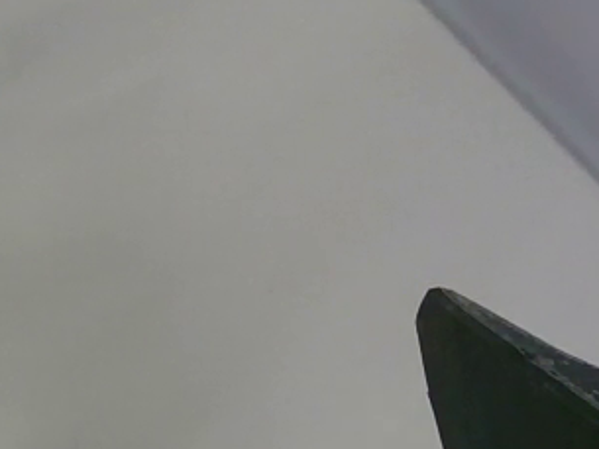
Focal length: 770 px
Query: Not the pixel distance, the real one: how far is the spot at pixel [218, 181] from the spot at pixel [423, 293]?
[a] 30 centimetres
[b] 15 centimetres
Result: [b]
Query: How far is the spot at pixel [313, 334] from the spot at pixel [352, 355]?
[a] 3 centimetres
[b] 5 centimetres
Result: [a]
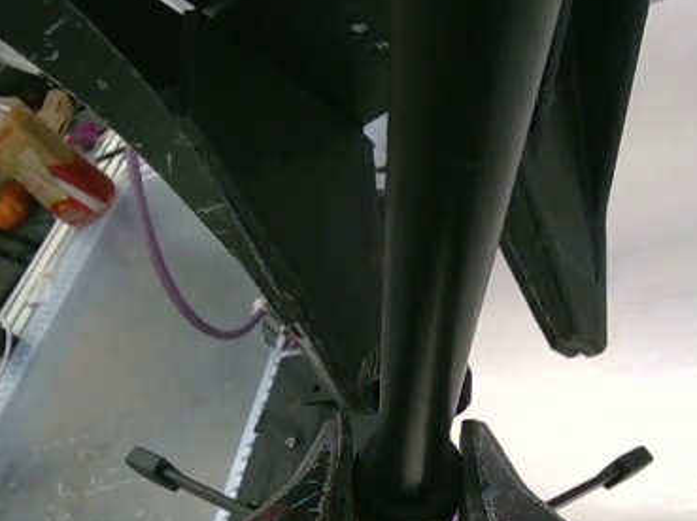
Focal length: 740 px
Query: Not the pixel distance, the real one: how far is the spot at pixel [331, 263] from the spot at pixel [174, 36]?
[a] 5 centimetres
[b] 3 centimetres
Result: [a]
Query: How far is the spot at pixel [305, 231] from the spot at pixel [263, 6]?
[a] 3 centimetres
[b] 5 centimetres
[c] 6 centimetres
[d] 2 centimetres
Result: [b]
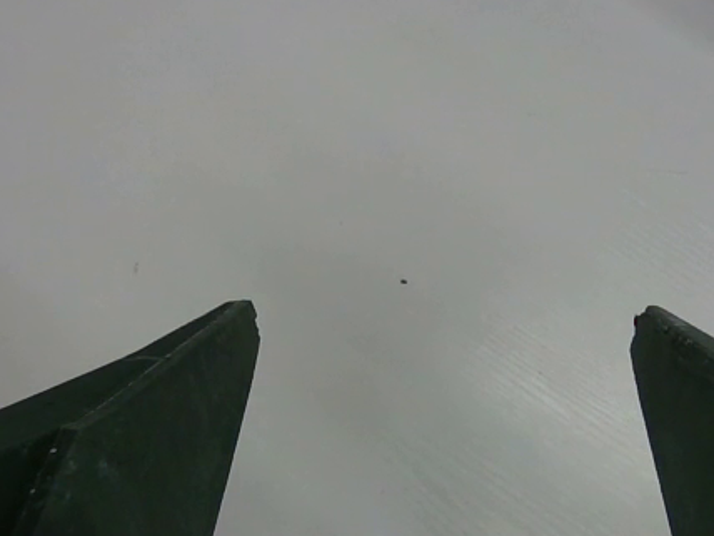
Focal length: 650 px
Query: Not the pixel distance, the real one: how far is the spot at pixel [157, 32] from the spot at pixel [167, 383]?
[a] 9 centimetres
[b] 77 centimetres
[c] 19 centimetres
[d] 38 centimetres
Result: [d]
Query: How far is the spot at pixel [80, 521] from the spot at pixel [184, 348]?
[a] 4 centimetres
[b] 2 centimetres
Result: [a]
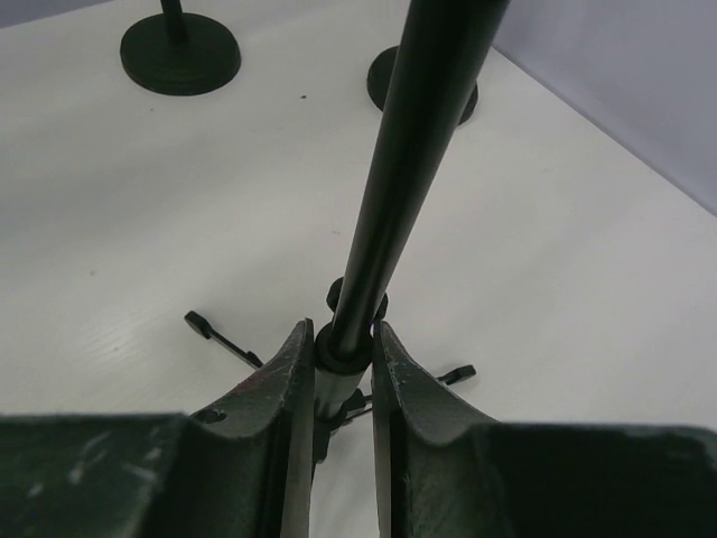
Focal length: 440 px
Query: Not the pixel distance, the real one: how far is the spot at pixel [48, 193] from the spot at pixel [557, 393]?
[a] 41 centimetres
[b] 16 centimetres
[c] 11 centimetres
[d] 26 centimetres
Result: [a]
Query: How far is the spot at pixel [314, 233] from the spot at pixel [565, 111]?
[a] 15 centimetres
[b] 32 centimetres
Result: [b]
